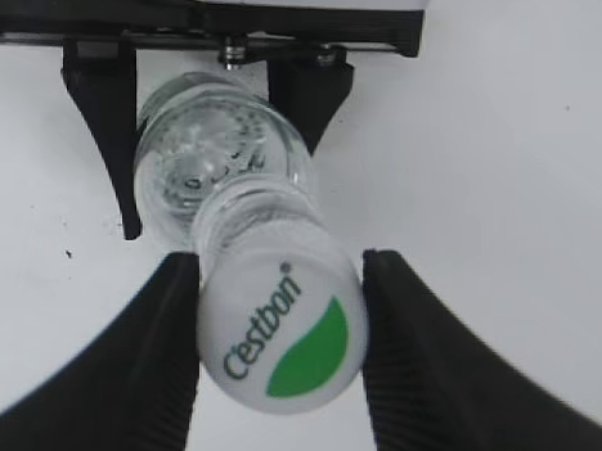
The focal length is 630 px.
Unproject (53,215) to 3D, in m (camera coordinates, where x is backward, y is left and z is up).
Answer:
(-0.293, 0.115, 0.005)

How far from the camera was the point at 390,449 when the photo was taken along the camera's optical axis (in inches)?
4.06

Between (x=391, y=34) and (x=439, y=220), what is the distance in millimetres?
135

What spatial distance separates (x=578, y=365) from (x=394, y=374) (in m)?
0.338

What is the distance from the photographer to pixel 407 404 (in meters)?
0.091

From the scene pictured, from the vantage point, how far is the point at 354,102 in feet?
1.046

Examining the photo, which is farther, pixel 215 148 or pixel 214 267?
pixel 215 148

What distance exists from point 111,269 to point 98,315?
24 millimetres

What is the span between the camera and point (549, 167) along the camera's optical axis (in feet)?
1.172

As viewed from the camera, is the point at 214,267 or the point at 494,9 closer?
the point at 214,267

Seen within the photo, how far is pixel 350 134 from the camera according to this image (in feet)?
1.058

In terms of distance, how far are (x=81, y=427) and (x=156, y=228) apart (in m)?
0.139

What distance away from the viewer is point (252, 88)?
0.963 ft

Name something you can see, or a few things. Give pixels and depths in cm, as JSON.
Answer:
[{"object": "white cap", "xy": [281, 329], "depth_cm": 10.5}, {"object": "bottle", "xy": [212, 148], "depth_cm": 19.5}]

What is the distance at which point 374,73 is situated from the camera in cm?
31.8

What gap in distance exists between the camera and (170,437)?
9.8 cm

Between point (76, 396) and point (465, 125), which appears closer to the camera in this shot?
point (76, 396)

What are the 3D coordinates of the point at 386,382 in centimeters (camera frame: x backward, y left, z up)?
(-10.4, -1.4, -2.5)
